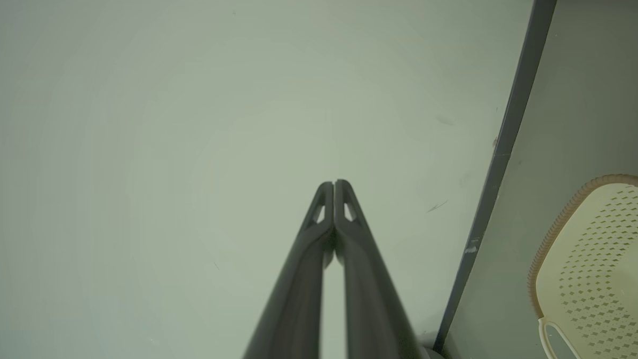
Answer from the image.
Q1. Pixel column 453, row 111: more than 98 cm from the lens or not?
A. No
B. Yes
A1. A

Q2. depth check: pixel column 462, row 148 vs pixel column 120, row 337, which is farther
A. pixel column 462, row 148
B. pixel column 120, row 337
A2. B

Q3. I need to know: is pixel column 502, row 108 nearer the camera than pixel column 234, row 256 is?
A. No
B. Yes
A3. B

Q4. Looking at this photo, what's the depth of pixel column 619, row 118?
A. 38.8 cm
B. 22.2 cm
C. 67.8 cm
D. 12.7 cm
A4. A

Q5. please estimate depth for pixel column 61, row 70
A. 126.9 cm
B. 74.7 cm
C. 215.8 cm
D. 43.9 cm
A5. D

